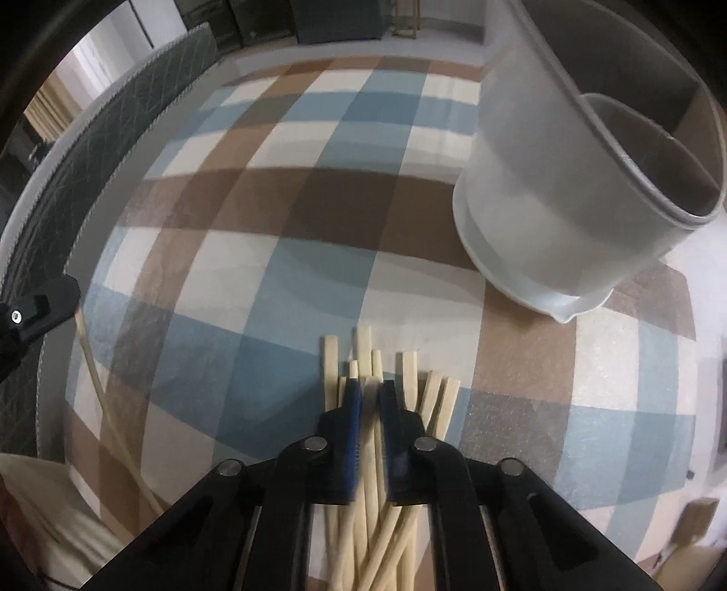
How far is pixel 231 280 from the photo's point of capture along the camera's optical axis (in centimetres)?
15.8

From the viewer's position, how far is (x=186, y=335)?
0.490ft

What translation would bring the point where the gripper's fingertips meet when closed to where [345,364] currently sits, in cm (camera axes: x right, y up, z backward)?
(-1.4, 1.3, -0.8)

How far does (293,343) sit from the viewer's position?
0.14 meters

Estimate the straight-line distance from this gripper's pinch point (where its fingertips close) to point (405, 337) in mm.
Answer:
32

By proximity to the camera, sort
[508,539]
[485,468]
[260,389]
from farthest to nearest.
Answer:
[260,389] → [485,468] → [508,539]

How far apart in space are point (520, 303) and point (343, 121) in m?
0.20

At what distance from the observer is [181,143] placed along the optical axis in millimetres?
223

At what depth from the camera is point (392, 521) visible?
0.11 meters

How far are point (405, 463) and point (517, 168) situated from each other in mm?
99

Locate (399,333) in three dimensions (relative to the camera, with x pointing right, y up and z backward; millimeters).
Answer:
(14, -9, -140)

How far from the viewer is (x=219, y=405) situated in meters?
0.14

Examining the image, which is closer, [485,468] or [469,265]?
[485,468]

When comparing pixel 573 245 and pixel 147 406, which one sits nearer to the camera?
pixel 573 245

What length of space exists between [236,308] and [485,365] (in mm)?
140

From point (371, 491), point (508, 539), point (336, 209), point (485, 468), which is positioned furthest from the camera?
point (336, 209)

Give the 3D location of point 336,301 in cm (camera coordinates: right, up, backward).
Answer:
(-1.8, 0.8, -14.8)

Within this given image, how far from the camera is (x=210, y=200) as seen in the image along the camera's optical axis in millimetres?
182

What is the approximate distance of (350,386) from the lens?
114mm

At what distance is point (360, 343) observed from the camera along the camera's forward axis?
139 mm

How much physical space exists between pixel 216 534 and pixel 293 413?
9.1 centimetres

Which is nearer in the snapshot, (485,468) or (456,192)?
(485,468)

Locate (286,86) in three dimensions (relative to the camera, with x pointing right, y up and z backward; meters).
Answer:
(-0.098, 0.267, -0.234)

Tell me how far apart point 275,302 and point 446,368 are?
0.321 feet

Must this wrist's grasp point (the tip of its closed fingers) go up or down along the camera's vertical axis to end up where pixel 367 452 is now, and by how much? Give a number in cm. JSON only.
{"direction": "down", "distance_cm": 2.7}

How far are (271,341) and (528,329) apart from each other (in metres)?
0.14

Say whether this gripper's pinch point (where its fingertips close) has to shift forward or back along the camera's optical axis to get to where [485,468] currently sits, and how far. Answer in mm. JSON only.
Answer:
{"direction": "back", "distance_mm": 61}
